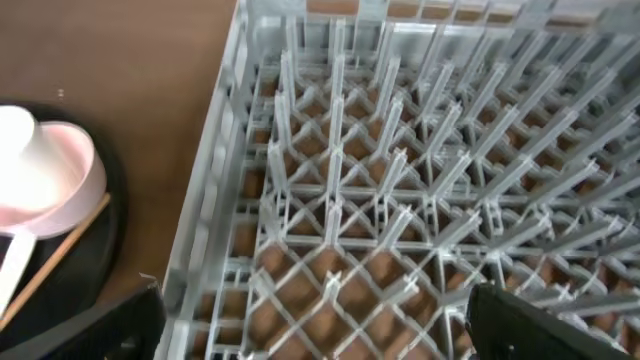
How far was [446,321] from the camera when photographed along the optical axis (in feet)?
0.922

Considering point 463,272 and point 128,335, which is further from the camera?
point 463,272

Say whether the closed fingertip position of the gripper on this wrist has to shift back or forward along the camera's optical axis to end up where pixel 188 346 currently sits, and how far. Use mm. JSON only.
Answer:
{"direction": "forward", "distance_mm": 144}

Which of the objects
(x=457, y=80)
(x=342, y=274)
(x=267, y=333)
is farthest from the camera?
(x=457, y=80)

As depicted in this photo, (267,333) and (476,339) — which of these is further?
(267,333)

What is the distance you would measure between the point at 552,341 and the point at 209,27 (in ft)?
1.750

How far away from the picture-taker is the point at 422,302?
30.1cm

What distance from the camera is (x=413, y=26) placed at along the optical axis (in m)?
0.405

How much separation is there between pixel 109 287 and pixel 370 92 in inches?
14.00

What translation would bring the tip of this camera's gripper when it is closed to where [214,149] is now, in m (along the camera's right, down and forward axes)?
(-0.086, -0.060, 0.176)

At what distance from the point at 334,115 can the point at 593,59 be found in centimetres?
38.5

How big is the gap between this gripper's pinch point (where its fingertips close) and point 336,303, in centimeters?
20.9

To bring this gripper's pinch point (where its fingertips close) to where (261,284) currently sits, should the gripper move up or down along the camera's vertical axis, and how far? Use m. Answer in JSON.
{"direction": "down", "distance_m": 0.058}

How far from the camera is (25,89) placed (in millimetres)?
421

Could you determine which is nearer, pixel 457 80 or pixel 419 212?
pixel 419 212

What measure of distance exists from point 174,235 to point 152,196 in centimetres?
5.5

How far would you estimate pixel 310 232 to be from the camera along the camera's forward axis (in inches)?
12.74

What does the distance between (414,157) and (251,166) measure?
0.598ft

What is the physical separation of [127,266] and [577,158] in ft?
1.604

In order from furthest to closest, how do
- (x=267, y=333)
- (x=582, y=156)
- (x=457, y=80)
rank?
1. (x=457, y=80)
2. (x=582, y=156)
3. (x=267, y=333)

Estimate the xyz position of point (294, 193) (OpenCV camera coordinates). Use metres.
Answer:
(-0.024, 0.015, 0.339)

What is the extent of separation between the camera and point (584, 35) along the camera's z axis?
40.5cm

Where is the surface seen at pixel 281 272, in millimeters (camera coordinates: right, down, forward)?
(-34, 90, 312)

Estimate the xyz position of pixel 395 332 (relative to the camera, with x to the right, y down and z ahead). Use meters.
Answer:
(0.070, 0.137, 0.290)

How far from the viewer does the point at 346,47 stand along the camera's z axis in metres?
0.435

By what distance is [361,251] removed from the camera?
31.9 cm

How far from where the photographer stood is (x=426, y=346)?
11.06 inches
